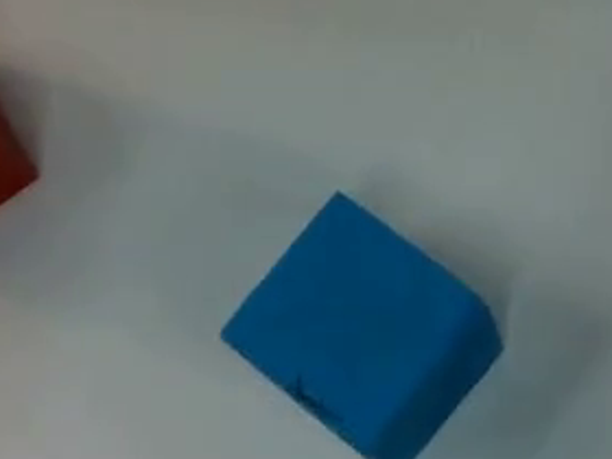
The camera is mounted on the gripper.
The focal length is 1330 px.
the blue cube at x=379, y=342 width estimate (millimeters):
62
